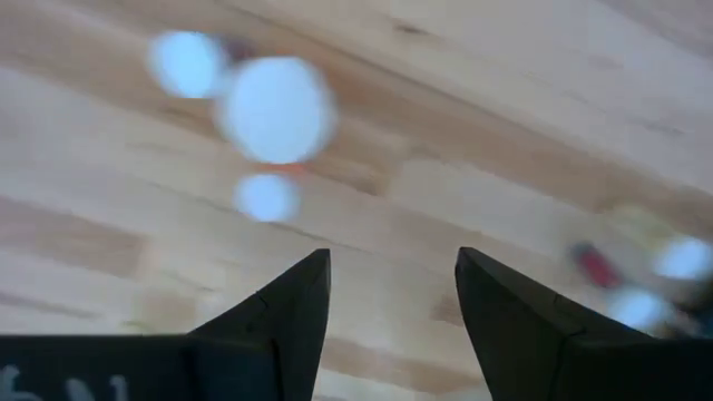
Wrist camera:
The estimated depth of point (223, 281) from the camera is 28 centimeters.
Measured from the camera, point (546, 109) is 22 centimeters away.
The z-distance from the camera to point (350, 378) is 34 centimeters.
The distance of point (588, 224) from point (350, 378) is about 24 centimeters.
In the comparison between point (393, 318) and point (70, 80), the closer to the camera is point (70, 80).
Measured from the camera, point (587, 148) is 24 centimeters away.
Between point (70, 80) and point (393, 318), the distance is 28 centimeters.
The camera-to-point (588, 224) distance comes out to 26 centimeters.
